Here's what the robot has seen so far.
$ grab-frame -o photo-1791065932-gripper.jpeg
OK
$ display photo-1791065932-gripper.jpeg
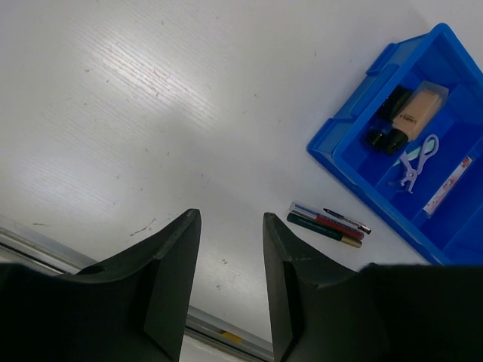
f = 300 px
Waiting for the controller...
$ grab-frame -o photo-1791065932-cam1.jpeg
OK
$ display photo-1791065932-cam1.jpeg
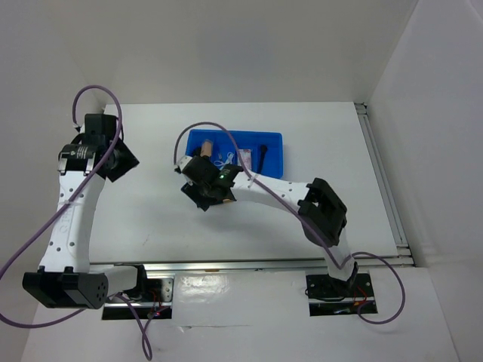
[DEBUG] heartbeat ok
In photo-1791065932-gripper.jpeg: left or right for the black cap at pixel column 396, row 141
right
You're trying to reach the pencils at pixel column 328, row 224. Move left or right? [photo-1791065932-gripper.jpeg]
right
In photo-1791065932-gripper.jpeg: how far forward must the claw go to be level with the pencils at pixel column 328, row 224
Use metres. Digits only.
0.152
